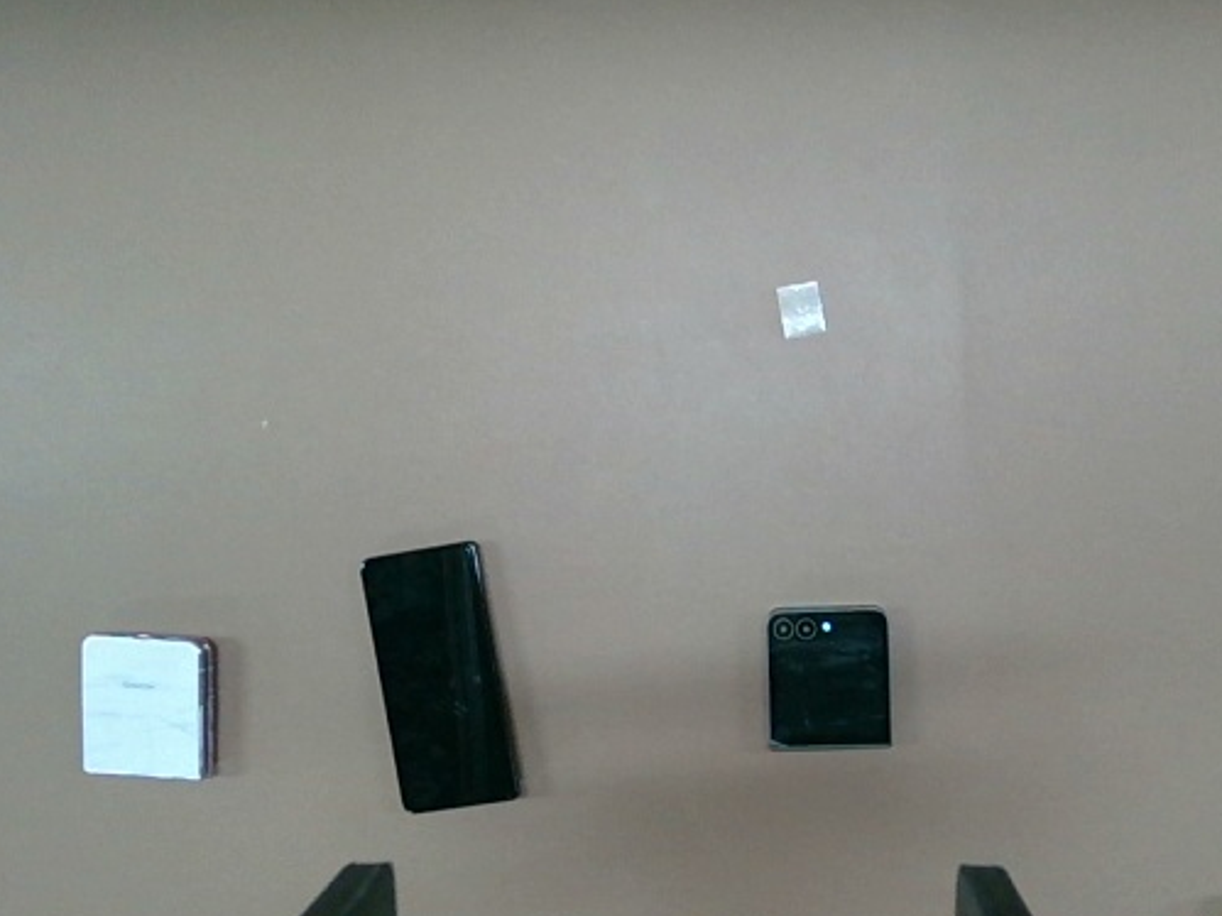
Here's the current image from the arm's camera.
**Question:** The length of the black flip phone at (x=444, y=689) is what?
A. 23.8cm B. 15.6cm
**Answer:** B. 15.6cm

**Question:** How much jaw opening does the black flip phone at (x=444, y=689) require?
A. 3.7cm B. 13.8cm C. 26.7cm D. 7.2cm
**Answer:** D. 7.2cm

**Question:** Need depth of the black flip phone at (x=444, y=689) from the camera.
A. 11.8cm B. 25.9cm C. 56.6cm
**Answer:** C. 56.6cm

